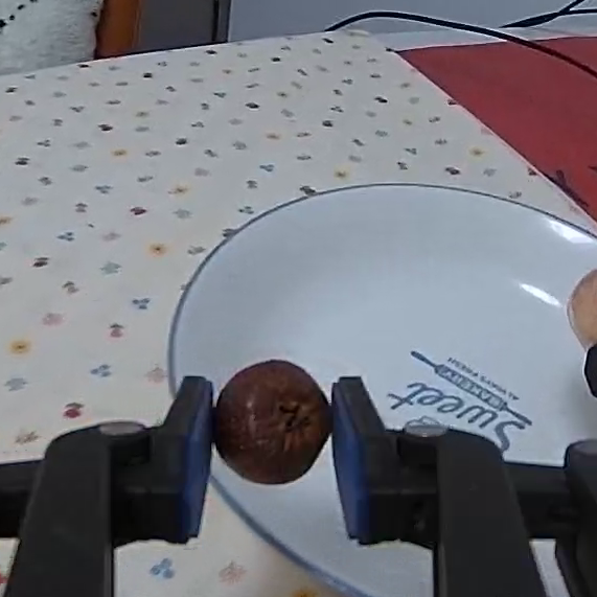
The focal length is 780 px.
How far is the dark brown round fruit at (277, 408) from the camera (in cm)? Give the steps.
Physical span ≈ 2.4 cm
Edges: (241, 475), (300, 368)
Span in the image = √((300 − 241)² + (475 − 368)²) = 122 px
Distance = focal length × physical span / span in the image = 780 × 2.4 / 122 = 15.3 cm
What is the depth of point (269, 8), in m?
1.766
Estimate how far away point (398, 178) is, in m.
0.428
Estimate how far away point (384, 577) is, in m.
0.204
